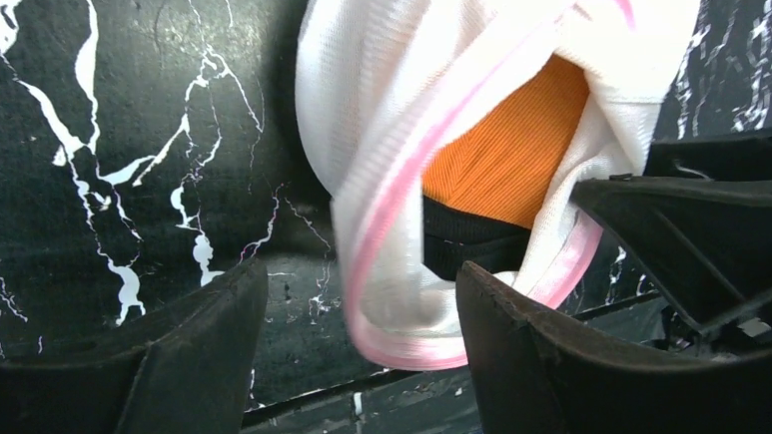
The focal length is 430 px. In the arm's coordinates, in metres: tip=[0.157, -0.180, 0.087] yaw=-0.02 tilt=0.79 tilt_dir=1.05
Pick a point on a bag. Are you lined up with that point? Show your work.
Bag: pixel (425, 45)
Going straight down, the gripper lands at: (359, 270)
Error right in the picture ≈ 0.013 m
Error up in the picture ≈ 0.071 m
Picture right, in the arm's axes = (cos(yaw), sin(yaw)) = (cos(-0.02), sin(-0.02)) = (1.000, -0.020)
Picture up, in the arm's axes = (-sin(yaw), cos(yaw)) = (0.020, 1.000)
Move = error right × picture right + error up × picture up = 0.013 × (1.000, -0.020) + 0.071 × (0.020, 1.000) = (0.014, 0.071) m
Target = tip + move = (0.157, -0.180) + (0.014, 0.071) = (0.171, -0.109) m
Distance to move = √(0.014² + 0.071²) = 0.072 m
Lined up (within 0.02 m)? 0.072 ≥ 0.02, so no
